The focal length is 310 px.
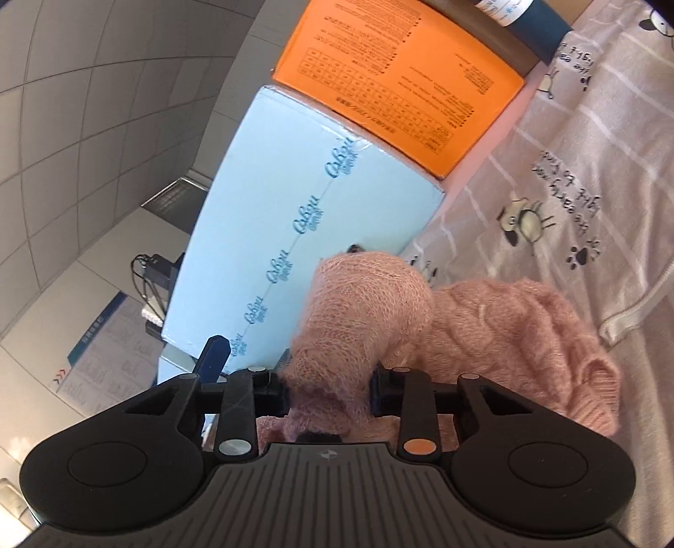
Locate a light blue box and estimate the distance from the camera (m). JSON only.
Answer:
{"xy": [294, 235], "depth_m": 0.414}

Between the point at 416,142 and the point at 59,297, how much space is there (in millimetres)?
3026

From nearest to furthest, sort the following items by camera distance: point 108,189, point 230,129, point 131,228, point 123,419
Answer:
point 123,419 < point 108,189 < point 131,228 < point 230,129

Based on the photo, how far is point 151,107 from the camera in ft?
7.528

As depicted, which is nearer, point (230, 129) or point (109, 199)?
point (109, 199)

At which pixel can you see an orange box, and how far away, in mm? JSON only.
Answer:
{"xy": [404, 71], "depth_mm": 321}

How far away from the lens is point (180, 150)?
11.347ft

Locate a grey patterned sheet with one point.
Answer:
(590, 168)

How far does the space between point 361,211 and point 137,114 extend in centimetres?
284.2

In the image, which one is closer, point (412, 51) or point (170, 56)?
point (412, 51)

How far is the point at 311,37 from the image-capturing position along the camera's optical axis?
0.314m

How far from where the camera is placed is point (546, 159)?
0.170 meters

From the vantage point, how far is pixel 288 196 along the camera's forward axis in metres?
0.390

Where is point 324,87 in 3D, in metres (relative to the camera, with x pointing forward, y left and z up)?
(0.361, 0.003, 0.255)

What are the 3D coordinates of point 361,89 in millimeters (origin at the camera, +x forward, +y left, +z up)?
(352, -45, 248)

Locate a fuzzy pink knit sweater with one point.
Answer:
[497, 324]

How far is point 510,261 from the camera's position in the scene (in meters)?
0.188

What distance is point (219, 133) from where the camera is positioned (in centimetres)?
378.6

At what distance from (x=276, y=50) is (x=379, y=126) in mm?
3769

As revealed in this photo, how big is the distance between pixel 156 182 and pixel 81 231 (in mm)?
1353

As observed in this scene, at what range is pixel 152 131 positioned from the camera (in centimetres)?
258.1
